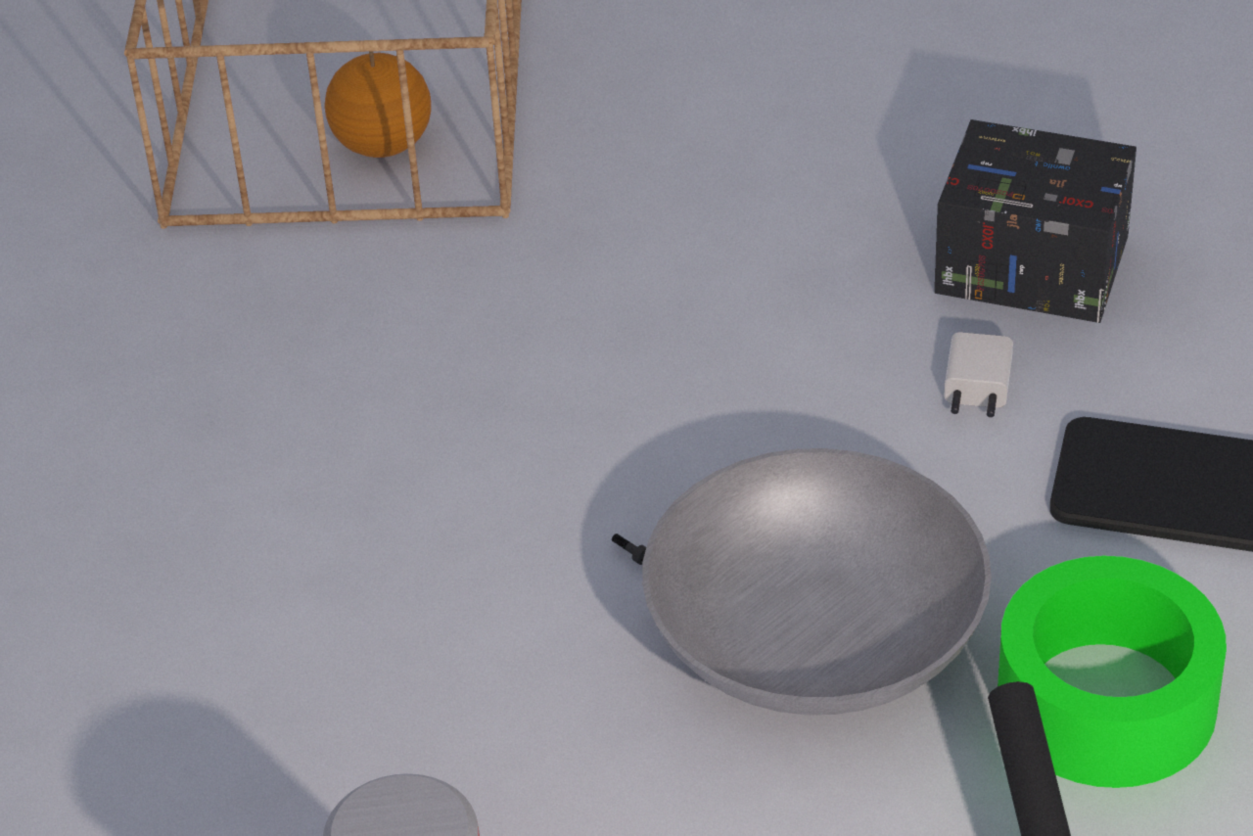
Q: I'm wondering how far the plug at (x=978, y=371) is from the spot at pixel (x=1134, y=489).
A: It comes to 0.11 meters.
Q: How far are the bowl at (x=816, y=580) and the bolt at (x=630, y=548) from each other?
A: Approximately 0.10 meters.
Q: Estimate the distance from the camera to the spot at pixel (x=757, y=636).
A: Close to 1.47 meters.
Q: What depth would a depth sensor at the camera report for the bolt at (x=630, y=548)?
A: It's about 1.52 meters away.
